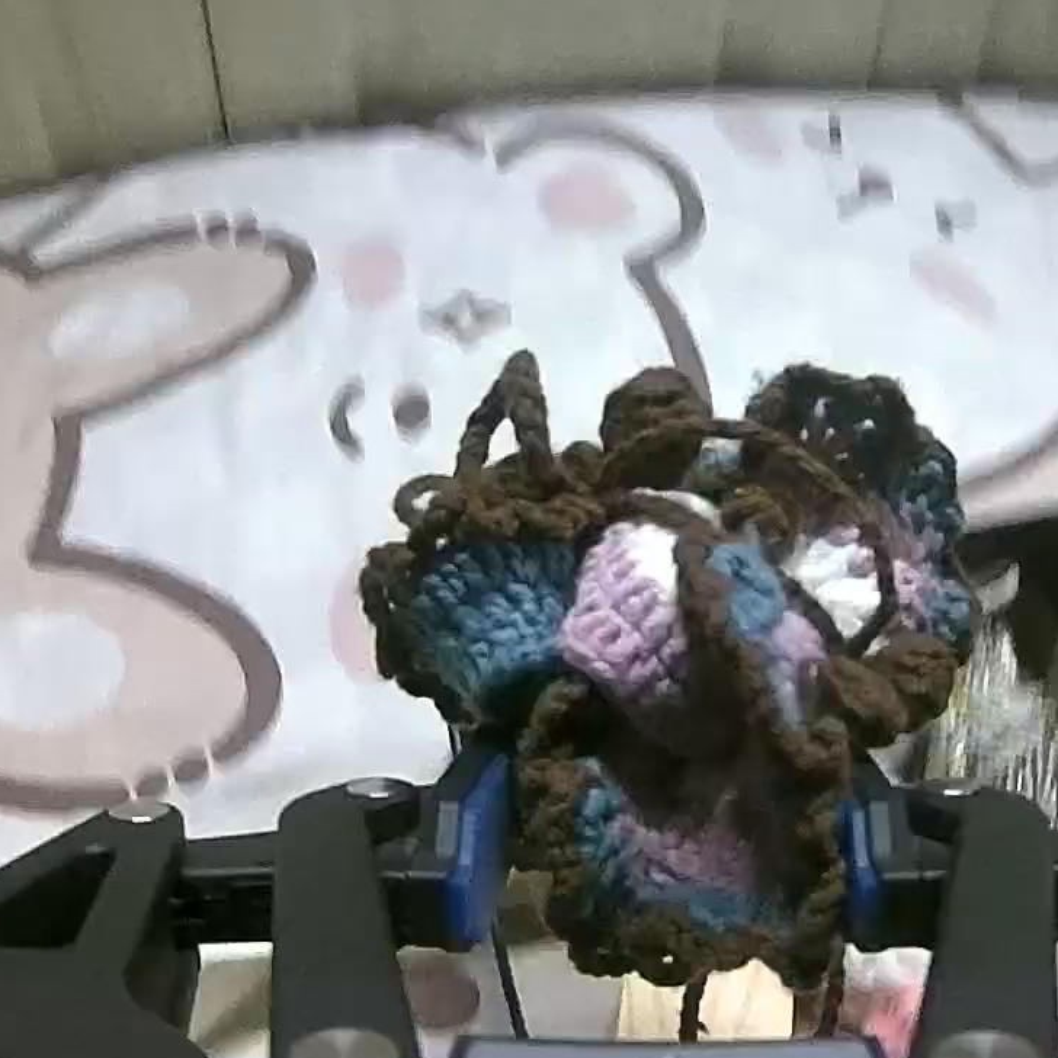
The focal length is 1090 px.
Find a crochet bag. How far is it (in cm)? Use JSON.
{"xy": [679, 612], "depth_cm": 12.2}
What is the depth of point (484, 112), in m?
0.506
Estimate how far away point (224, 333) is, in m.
0.408
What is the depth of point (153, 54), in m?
0.436
